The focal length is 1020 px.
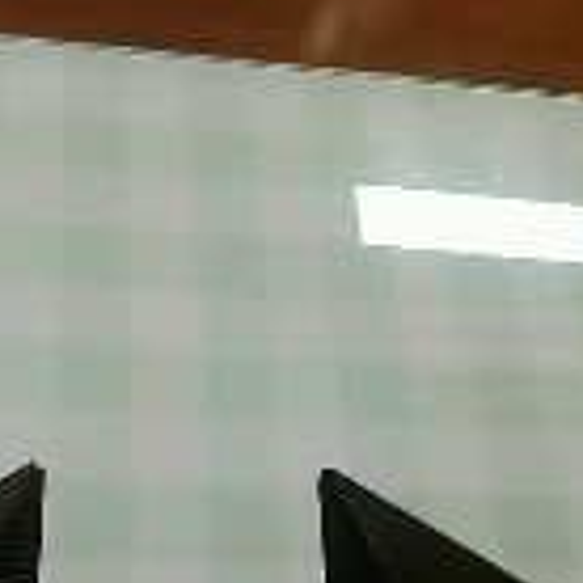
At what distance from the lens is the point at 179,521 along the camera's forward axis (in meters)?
0.501

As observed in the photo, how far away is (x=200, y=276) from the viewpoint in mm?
581

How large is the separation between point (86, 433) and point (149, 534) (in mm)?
62

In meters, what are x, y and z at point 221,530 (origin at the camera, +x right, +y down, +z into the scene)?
(-0.035, 0.120, 0.504)

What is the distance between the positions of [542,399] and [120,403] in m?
0.243

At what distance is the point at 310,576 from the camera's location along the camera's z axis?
503mm

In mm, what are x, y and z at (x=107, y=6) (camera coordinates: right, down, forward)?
(-117, -182, 652)

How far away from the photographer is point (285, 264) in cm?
60.0

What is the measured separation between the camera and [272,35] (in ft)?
2.230

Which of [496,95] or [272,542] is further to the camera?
[496,95]

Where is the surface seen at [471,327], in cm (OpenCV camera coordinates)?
(10.5, 2.1, 60.9)

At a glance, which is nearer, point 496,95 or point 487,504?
point 487,504

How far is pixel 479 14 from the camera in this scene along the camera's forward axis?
0.685 meters

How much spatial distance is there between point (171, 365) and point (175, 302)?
0.133 ft

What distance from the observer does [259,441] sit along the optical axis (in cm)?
53.6

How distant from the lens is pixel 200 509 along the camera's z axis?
19.98 inches

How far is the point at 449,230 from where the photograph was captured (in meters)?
0.643

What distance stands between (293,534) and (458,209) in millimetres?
247

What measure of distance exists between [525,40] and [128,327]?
0.342 meters

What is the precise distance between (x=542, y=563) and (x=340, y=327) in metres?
0.168

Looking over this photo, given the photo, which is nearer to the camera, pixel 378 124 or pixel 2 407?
pixel 2 407
